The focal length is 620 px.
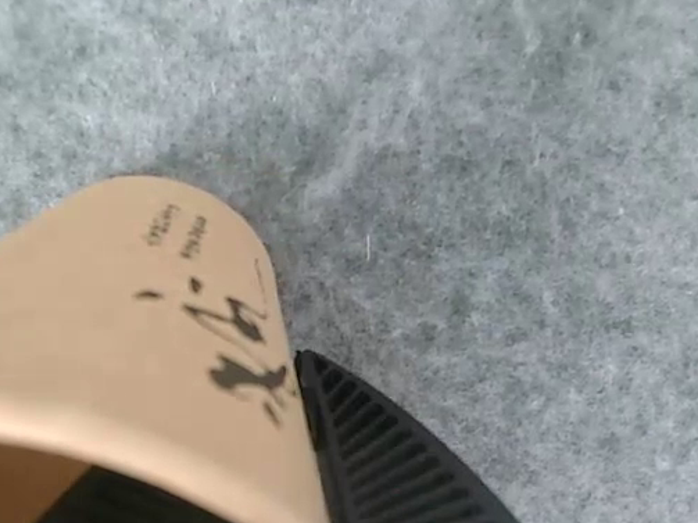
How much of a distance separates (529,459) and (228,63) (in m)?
0.12

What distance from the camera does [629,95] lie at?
0.14 meters

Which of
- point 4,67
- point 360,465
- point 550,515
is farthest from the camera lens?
point 550,515

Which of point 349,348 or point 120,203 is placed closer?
point 120,203

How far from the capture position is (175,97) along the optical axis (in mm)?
134

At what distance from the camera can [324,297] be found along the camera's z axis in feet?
0.46

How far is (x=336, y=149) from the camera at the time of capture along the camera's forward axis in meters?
0.14

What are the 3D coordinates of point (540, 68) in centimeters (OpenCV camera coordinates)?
(4.3, -4.3, 14.2)

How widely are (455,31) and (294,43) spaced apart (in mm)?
36

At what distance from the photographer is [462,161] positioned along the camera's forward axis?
142mm

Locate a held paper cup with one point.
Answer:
(90,333)

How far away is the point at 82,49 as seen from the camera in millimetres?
131

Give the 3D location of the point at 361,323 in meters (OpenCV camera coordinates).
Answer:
(0.003, 0.014, 0.143)

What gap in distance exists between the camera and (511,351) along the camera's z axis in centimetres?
14.8

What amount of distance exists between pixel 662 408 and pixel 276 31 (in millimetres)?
127

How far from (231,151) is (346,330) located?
4.7cm

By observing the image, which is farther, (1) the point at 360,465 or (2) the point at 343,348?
(2) the point at 343,348

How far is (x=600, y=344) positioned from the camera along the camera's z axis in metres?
0.15
